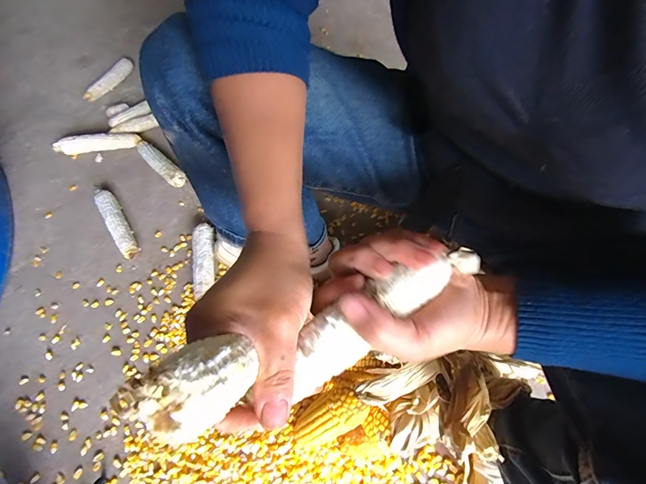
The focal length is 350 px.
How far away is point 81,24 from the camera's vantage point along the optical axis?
1.111m

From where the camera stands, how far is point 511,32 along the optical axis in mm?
175

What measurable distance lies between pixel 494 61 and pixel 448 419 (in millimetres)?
308

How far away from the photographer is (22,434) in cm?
54.1

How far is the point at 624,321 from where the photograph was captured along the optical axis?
20.7cm

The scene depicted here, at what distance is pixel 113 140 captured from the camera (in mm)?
818

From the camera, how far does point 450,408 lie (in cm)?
33.8

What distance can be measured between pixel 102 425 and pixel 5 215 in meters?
0.496

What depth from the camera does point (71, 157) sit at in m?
0.818

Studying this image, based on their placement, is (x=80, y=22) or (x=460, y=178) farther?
(x=80, y=22)

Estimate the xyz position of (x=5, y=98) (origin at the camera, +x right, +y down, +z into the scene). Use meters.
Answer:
(-0.856, -0.387, 0.933)

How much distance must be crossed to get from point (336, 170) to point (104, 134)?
703 mm

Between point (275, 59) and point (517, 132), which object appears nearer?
point (517, 132)

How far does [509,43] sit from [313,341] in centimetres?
19.0

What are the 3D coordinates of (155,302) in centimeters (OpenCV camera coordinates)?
(-31.5, 11.4, 65.0)

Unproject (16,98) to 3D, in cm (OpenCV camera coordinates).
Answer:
(-83.4, -39.0, 94.0)

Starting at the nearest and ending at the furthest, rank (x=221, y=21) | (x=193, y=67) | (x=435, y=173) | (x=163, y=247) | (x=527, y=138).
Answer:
(x=527, y=138) < (x=221, y=21) < (x=193, y=67) < (x=435, y=173) < (x=163, y=247)

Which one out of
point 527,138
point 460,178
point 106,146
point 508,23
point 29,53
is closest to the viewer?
point 508,23

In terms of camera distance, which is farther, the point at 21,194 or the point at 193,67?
the point at 21,194

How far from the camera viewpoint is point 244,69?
242 millimetres

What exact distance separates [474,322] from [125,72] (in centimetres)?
113.4

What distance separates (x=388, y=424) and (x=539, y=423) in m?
0.174

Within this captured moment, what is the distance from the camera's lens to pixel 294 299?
195 mm
